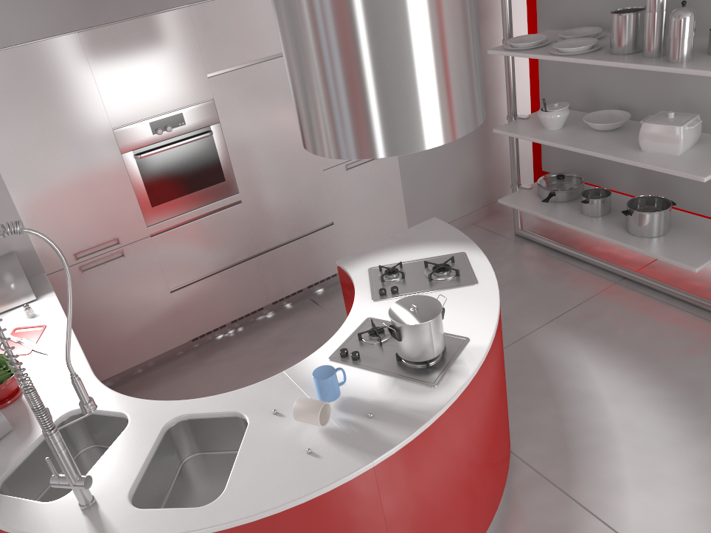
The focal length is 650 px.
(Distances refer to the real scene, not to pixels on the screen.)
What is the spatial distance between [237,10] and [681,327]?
10.1 feet

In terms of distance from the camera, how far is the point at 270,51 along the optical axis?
388cm

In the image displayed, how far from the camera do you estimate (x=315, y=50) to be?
1923mm

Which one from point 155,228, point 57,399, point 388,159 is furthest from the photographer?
point 388,159

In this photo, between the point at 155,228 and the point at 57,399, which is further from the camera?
the point at 155,228

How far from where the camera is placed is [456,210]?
511 centimetres

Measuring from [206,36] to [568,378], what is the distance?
2717 mm

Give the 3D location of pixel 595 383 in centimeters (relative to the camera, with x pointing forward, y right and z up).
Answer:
(338, 124, -61)

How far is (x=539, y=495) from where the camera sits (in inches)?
111

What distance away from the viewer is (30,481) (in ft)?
7.55

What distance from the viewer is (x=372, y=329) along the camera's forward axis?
99.1 inches

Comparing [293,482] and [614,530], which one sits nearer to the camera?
[293,482]

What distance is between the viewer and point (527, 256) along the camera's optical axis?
15.2 feet

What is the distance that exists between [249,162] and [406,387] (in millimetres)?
2247

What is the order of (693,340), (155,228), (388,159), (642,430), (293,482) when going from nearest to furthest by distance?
(293,482), (642,430), (693,340), (155,228), (388,159)

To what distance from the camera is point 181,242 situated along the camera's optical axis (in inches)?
157

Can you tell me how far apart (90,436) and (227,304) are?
183 cm

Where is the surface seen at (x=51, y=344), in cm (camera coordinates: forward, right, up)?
(291, -136, -35)

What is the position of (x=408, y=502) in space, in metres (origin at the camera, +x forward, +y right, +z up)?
(2.13, 0.17, -0.77)

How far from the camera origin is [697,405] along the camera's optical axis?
123 inches

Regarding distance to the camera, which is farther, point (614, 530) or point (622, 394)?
point (622, 394)

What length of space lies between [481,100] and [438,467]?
122 cm

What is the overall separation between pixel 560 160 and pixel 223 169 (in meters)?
2.40
